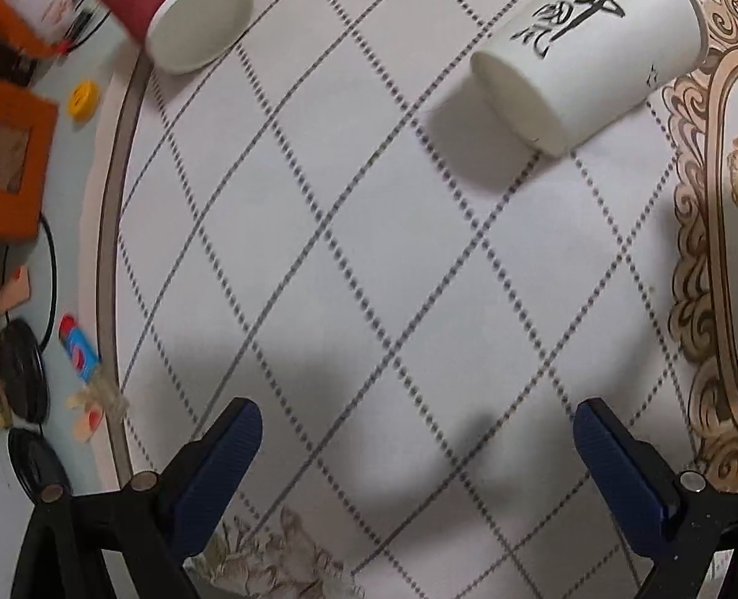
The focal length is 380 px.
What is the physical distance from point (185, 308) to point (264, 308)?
4.6cm

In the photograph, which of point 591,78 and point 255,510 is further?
point 255,510

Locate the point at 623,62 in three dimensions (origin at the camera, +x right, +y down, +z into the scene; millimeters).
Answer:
(83, -80, 88)

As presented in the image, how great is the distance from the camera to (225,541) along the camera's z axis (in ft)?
0.601

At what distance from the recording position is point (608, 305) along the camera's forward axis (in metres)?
0.141

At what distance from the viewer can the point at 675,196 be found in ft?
0.429

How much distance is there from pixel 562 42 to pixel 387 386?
148mm

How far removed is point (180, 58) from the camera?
5.89 inches

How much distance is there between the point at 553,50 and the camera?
91mm

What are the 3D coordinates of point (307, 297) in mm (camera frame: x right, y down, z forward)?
(-27, -1, 165)

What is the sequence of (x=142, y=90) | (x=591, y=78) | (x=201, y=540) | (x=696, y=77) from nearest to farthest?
1. (x=201, y=540)
2. (x=591, y=78)
3. (x=696, y=77)
4. (x=142, y=90)

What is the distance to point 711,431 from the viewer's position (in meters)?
0.130

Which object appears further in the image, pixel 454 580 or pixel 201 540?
pixel 454 580

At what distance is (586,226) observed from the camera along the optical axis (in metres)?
0.141

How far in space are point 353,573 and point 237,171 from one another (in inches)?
8.51

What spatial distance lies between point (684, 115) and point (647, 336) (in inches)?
4.60

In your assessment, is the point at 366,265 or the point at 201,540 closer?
the point at 201,540

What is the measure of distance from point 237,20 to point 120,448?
26.0cm

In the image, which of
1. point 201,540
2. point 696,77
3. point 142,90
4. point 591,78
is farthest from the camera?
point 142,90

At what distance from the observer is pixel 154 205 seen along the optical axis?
179 millimetres

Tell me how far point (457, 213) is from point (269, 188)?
8.5cm

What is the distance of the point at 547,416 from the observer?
0.148 meters

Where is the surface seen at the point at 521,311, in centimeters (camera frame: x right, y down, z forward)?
(6.3, 0.5, 14.8)
